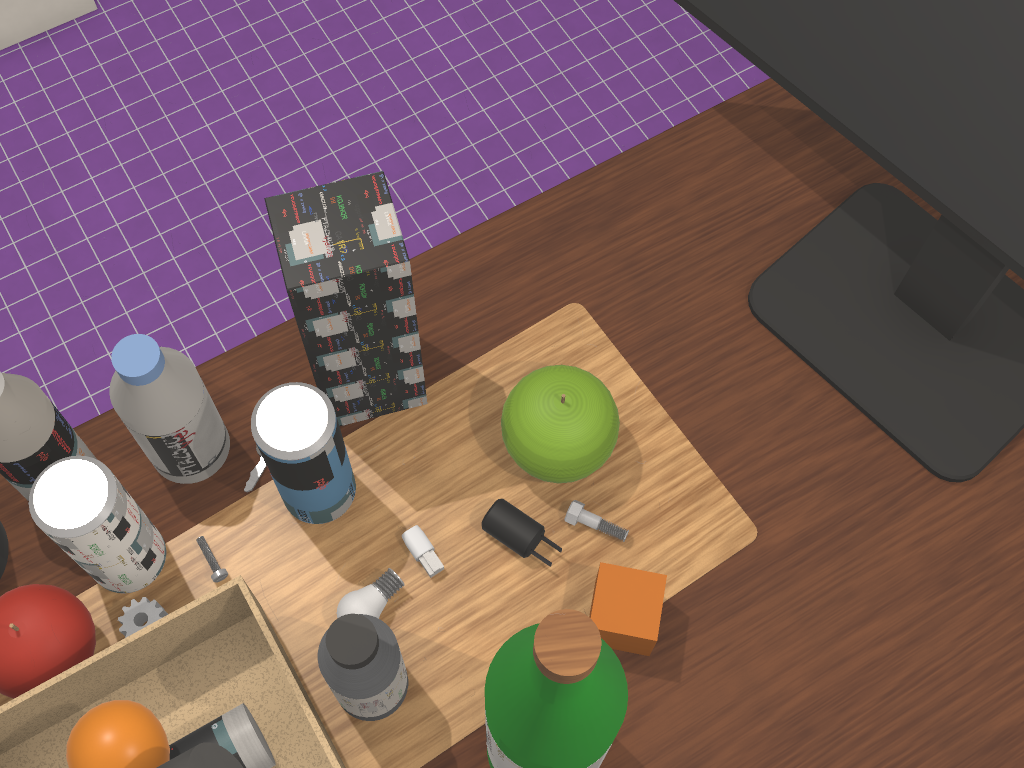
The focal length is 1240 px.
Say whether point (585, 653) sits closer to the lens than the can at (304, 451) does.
Yes
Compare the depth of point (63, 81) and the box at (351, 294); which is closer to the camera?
That would be the box at (351, 294).
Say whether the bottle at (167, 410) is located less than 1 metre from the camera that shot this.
Yes
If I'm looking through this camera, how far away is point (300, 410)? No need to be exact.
I'd estimate 0.78 metres.
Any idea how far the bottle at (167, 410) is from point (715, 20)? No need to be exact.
They're about 0.47 metres apart.
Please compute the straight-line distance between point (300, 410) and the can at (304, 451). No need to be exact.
Somewhere around 0.03 metres.
